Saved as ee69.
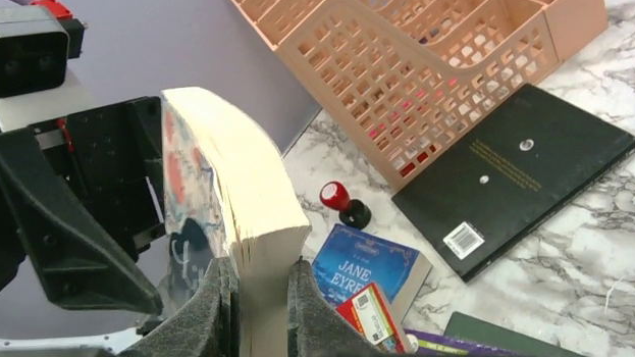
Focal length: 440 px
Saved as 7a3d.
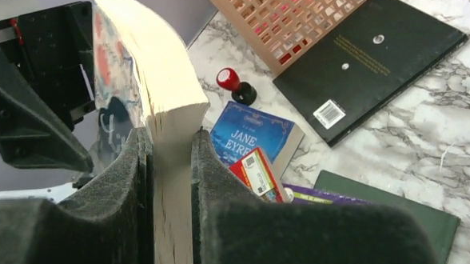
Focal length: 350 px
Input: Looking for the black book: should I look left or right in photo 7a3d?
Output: right
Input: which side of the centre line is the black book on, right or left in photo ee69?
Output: right
